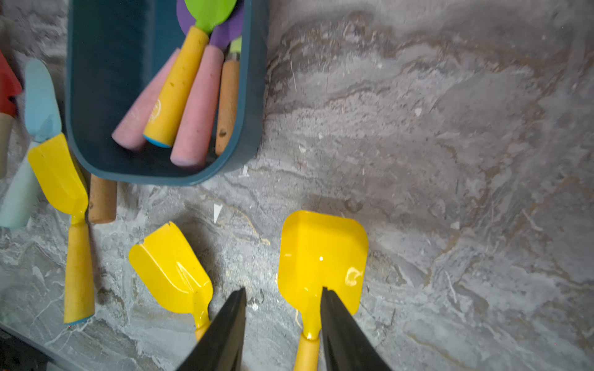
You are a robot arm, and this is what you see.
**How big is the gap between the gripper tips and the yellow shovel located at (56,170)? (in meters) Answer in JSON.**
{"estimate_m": 0.324}

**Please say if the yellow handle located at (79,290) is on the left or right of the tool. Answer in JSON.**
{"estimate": "left"}

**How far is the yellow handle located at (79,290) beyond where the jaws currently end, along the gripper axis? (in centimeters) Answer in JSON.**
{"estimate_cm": 9.4}

